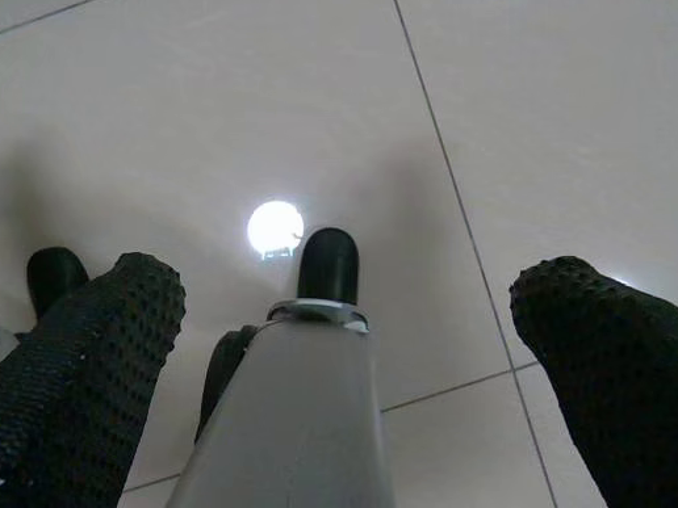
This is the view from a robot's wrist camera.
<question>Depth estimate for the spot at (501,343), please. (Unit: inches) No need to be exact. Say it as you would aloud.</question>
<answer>Twenty-five inches</answer>
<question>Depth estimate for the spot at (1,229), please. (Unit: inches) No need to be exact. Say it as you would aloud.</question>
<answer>Twenty-three inches</answer>
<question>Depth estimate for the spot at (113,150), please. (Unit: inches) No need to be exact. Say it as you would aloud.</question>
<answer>Twenty-three inches</answer>
